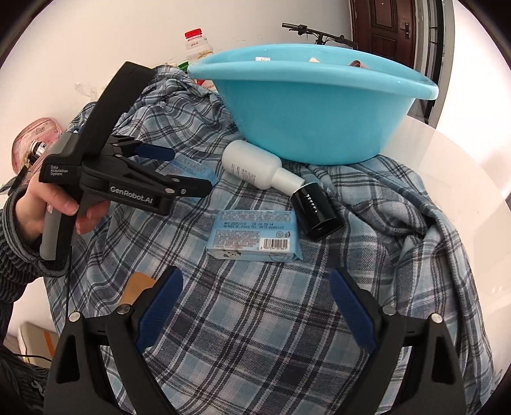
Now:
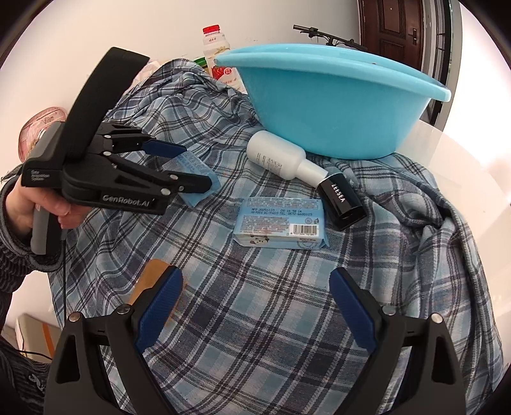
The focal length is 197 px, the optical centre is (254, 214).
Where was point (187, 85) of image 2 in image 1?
[171, 92]
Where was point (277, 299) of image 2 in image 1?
[250, 312]
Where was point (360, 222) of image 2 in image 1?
[336, 233]
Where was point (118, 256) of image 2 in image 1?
[107, 267]
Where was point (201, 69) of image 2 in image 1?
[184, 75]
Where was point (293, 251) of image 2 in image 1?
[266, 263]
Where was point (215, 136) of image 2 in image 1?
[195, 144]
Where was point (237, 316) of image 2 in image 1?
[213, 326]
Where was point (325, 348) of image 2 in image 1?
[297, 360]
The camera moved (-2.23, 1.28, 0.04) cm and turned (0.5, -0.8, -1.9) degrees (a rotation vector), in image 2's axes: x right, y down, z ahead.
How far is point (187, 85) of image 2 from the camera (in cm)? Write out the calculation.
Same point in image 1: (171, 92)
Lens distortion: too large to triangulate
Estimated depth ≈ 33.2 cm
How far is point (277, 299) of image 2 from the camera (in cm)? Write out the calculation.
Same point in image 1: (250, 312)
Lens distortion: too large to triangulate
Estimated depth ≈ 14.4 cm
